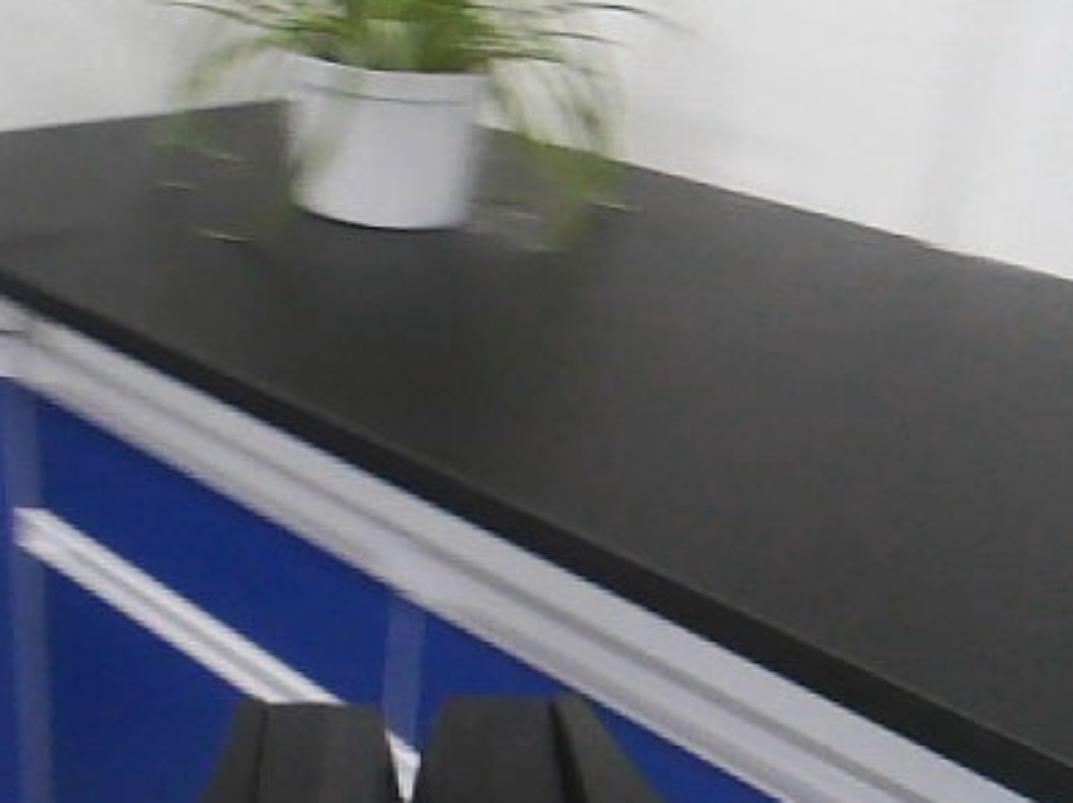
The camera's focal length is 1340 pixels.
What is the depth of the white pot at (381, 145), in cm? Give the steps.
Real size ≈ 15.5 cm
Edge pixels: (290, 137), (475, 155)
Size in pixels = √((475 - 290)² + (155 - 137)²) = 186 px
Distance from the camera = focal length · real size / size in pixels = 1340 · 15.5 / 186 = 111.7 cm
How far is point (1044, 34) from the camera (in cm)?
117.0
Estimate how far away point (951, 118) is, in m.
1.238
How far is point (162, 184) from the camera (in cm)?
114.8
